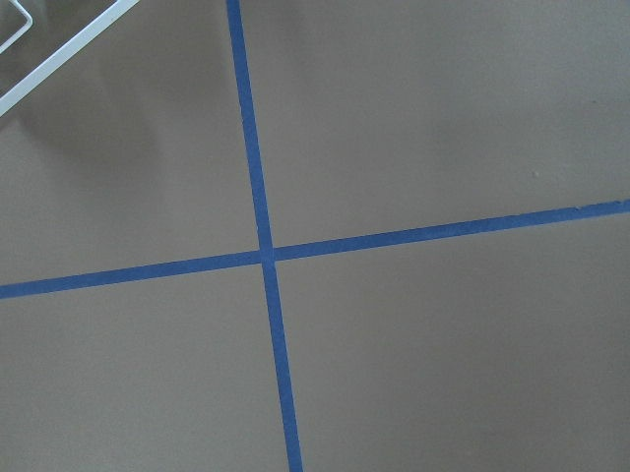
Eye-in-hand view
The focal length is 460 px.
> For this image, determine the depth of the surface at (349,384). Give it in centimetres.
It's 34.0 cm away.
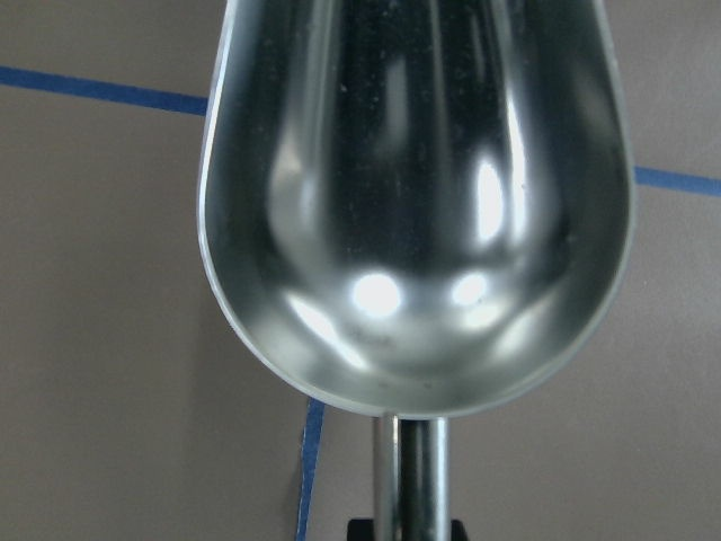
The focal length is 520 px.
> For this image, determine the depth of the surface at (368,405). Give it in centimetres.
It's 12.2 cm away.
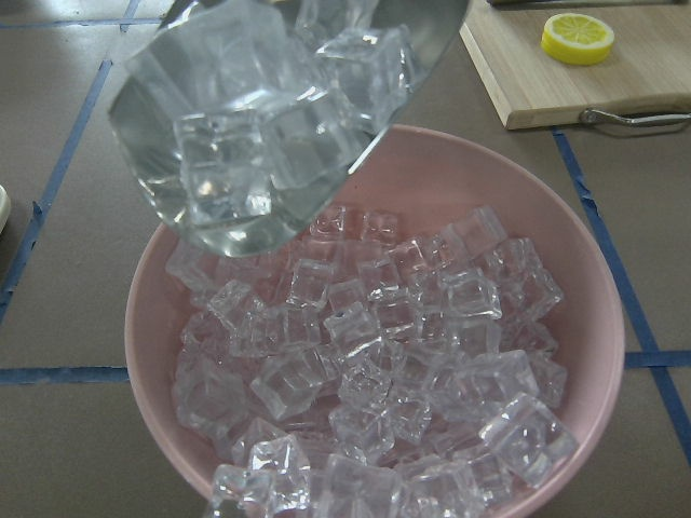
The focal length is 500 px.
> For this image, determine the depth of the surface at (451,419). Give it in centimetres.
It's 21.4 cm away.
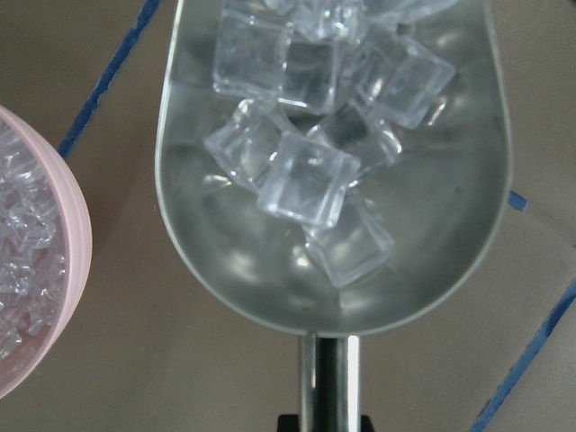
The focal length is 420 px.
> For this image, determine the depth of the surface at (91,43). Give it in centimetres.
It's 31.3 cm away.
